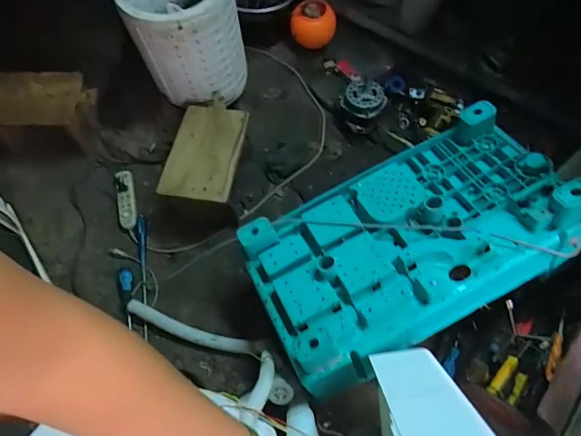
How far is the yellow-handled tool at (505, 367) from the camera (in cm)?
90.4
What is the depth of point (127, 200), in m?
1.159
